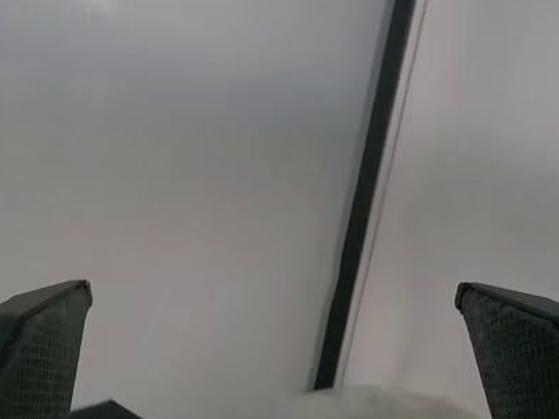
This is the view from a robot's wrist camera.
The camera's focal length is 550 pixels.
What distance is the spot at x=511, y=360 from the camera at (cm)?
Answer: approximately 8.7 cm
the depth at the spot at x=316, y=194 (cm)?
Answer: approximately 86.9 cm
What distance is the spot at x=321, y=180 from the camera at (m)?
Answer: approximately 0.867 m
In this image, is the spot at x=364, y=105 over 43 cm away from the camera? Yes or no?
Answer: yes
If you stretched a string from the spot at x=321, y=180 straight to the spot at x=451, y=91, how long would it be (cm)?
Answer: approximately 22.2 cm
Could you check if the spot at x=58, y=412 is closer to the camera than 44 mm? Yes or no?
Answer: no
